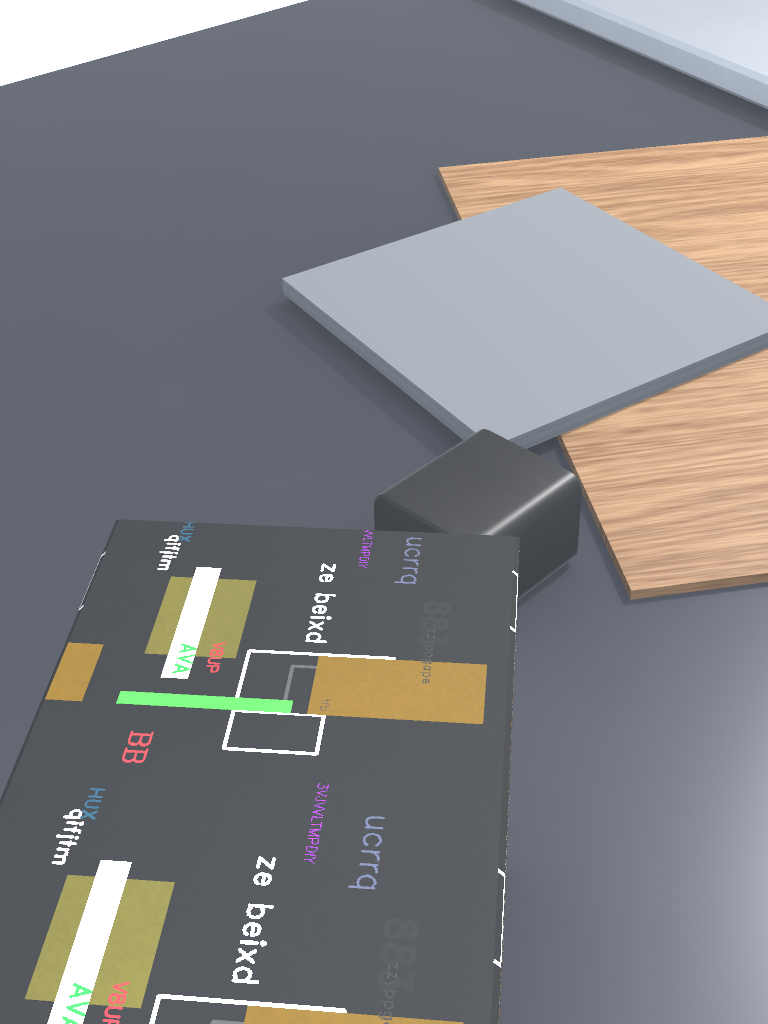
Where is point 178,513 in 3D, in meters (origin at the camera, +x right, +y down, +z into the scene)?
(-0.051, 0.000, 0.337)

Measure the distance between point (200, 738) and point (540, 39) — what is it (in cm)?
48.8

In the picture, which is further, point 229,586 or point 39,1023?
point 229,586

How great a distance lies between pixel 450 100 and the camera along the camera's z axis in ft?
1.772

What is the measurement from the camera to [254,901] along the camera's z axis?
0.153m

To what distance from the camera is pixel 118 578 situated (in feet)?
0.647

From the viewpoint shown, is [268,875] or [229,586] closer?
[268,875]

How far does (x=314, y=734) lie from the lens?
0.172 m

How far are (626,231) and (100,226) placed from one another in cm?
17.5

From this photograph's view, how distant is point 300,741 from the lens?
0.563ft

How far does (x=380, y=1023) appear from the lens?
0.141m

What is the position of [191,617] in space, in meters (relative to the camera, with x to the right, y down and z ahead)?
(-0.027, 0.015, 0.190)

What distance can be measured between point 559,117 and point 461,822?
1.354ft

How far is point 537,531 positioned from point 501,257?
0.483ft

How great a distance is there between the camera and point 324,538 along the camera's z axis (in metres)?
0.203

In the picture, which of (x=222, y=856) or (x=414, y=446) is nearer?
(x=222, y=856)

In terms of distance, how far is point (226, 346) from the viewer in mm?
398
